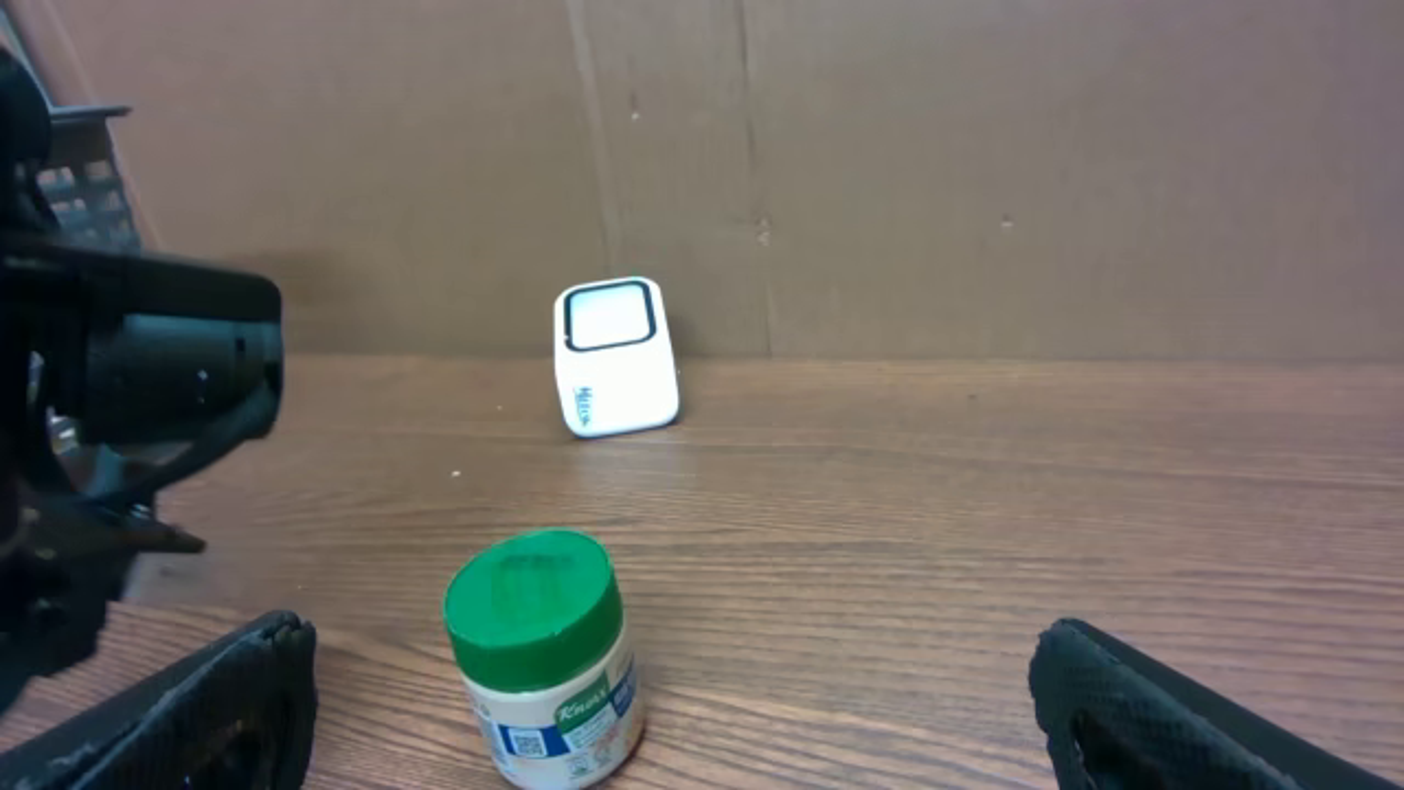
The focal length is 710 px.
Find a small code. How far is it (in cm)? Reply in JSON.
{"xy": [529, 747], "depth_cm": 25.9}
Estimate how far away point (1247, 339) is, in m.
0.525
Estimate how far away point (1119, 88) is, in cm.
48.3
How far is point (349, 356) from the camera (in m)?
0.809
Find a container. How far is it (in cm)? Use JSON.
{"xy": [534, 604], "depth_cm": 26.2}
